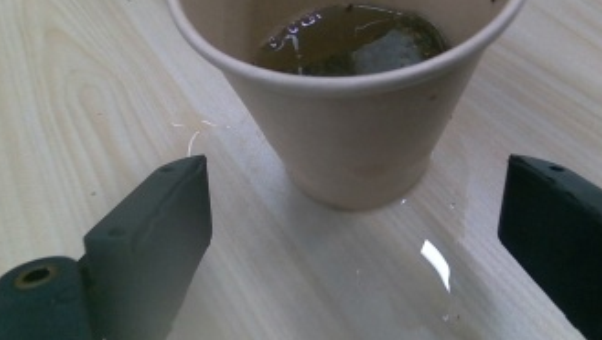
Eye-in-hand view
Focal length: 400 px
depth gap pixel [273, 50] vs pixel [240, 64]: 2 inches
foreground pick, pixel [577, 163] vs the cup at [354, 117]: the cup at [354, 117]
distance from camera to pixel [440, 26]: 4 inches
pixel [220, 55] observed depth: 3 inches
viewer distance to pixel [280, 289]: 5 inches
